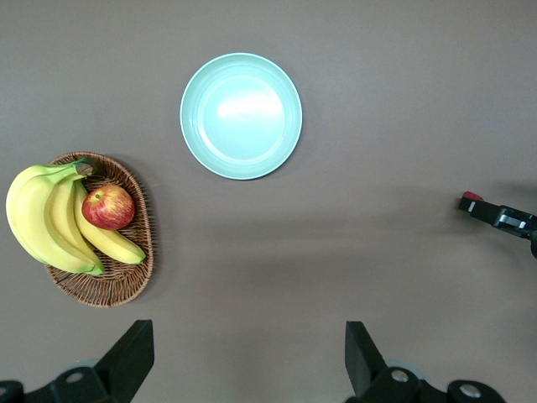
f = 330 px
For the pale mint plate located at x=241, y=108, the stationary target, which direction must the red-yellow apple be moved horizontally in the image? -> Right.
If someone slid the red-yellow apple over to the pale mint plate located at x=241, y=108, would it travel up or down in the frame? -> Up.
